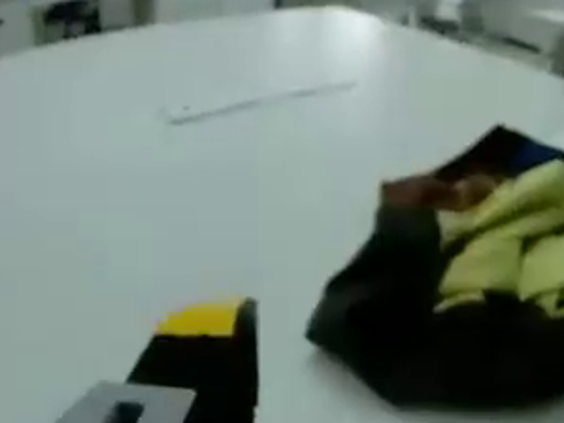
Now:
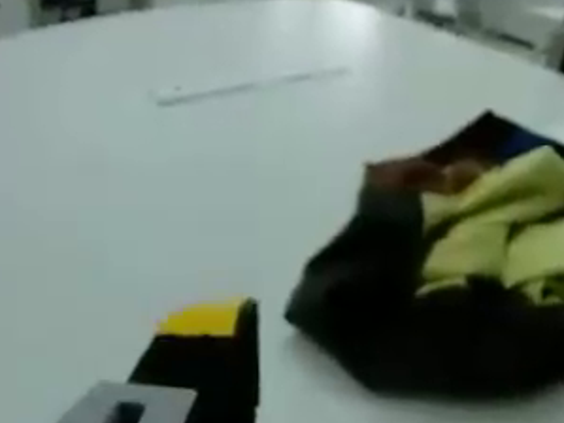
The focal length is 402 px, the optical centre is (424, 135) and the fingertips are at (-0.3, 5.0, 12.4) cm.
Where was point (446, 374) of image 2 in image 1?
[464, 387]
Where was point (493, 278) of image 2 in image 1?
[508, 292]
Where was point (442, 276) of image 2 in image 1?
[459, 292]
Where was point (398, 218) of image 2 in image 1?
[416, 236]
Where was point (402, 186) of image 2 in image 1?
[419, 204]
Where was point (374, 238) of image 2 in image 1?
[392, 257]
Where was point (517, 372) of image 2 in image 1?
[532, 383]
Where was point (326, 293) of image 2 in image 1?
[347, 312]
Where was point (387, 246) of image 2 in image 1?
[405, 264]
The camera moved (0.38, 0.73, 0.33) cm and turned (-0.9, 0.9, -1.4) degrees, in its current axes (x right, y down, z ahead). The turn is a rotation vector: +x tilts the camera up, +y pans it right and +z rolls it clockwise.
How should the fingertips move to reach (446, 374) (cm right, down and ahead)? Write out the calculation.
Same point in image 1: (464, 387)
Lens distortion: too large to triangulate
Depth by eye ≈ 17.5 cm
Right of the camera ≈ 1.1 cm
Down from the camera ≈ 12.0 cm
From the fingertips = (right, down, depth) - fingertips = (1.1, 12.0, 17.5) - (-0.3, 5.0, 12.4) = (1.4, 7.0, 5.1) cm
Between the fingers? no
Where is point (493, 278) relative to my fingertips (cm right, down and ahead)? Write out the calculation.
Same point in image 1: (508, 292)
Lens distortion: too large to triangulate
Depth by eye ≈ 21.7 cm
Right of the camera ≈ 3.9 cm
Down from the camera ≈ 8.2 cm
From the fingertips = (right, down, depth) - fingertips = (3.9, 8.2, 21.7) - (-0.3, 5.0, 12.4) = (4.2, 3.2, 9.3) cm
Between the fingers? no
